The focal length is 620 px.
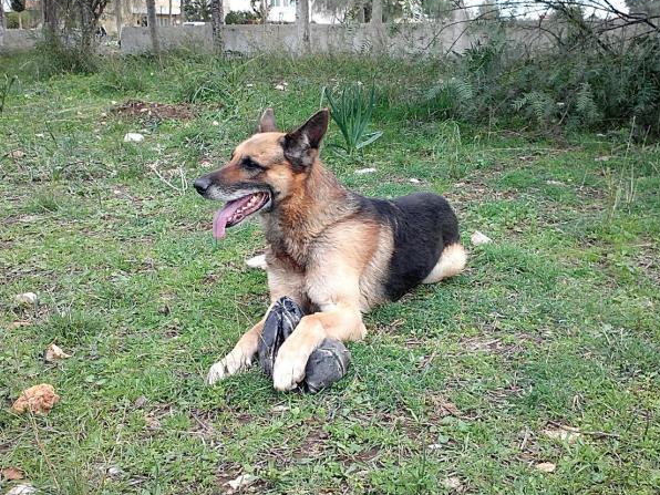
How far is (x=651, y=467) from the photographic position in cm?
229

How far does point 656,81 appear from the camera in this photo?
7.26 meters

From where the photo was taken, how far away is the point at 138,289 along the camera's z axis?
399cm

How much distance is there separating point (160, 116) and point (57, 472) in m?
7.06

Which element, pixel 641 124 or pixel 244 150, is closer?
pixel 244 150

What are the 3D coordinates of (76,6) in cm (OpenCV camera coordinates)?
(-512, -489, 1265)

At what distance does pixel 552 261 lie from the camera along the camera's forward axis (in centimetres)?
430

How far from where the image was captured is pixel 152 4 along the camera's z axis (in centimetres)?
1951

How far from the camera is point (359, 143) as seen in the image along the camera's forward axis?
688 cm

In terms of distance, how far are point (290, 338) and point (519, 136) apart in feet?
19.1

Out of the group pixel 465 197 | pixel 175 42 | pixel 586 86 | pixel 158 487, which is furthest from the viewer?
pixel 175 42

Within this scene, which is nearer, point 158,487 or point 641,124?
point 158,487

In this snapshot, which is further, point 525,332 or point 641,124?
point 641,124

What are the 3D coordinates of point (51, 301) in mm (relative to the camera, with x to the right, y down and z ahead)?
(-1694, 329, 3836)

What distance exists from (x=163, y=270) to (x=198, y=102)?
5.45 metres

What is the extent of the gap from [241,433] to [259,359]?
1.68 ft

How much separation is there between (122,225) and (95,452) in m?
3.12

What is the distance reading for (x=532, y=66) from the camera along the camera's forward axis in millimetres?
7648

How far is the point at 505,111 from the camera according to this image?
7.96m

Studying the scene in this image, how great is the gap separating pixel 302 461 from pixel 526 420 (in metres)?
0.97

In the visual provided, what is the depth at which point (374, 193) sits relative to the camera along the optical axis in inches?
229

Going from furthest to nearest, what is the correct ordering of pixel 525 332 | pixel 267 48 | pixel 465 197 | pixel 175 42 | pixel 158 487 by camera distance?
pixel 175 42
pixel 267 48
pixel 465 197
pixel 525 332
pixel 158 487

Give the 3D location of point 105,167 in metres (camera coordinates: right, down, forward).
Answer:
(-2.39, -0.85, 6.69)
